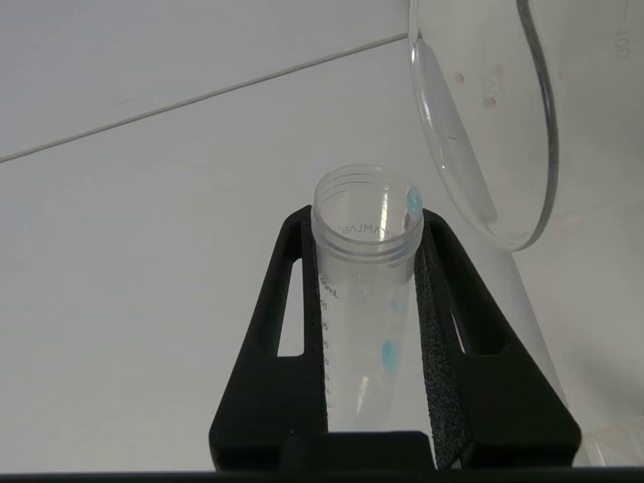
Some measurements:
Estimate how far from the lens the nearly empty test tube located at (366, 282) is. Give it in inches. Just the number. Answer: 4.7
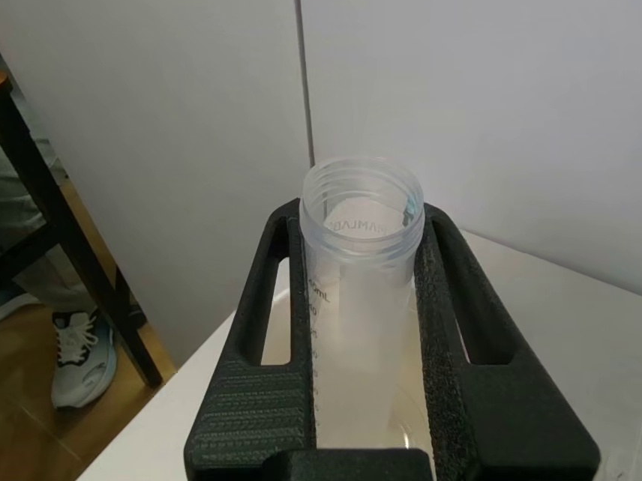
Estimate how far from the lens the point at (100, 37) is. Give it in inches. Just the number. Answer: 17.4
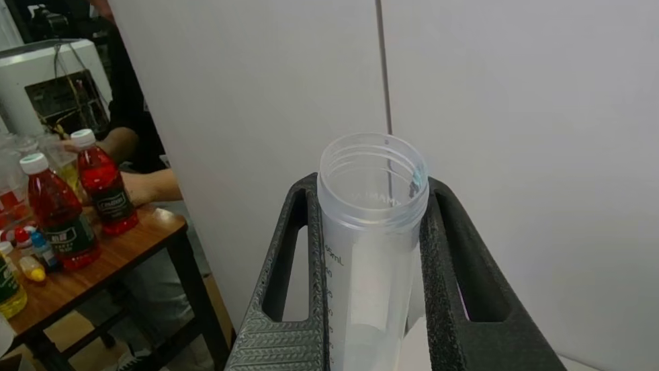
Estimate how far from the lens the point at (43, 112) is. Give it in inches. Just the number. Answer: 93.6
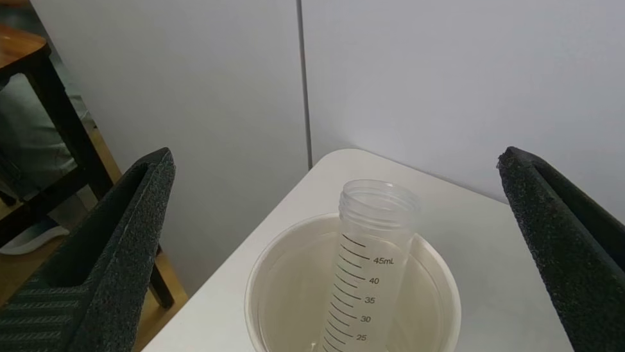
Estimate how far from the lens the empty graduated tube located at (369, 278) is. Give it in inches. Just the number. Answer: 6.6
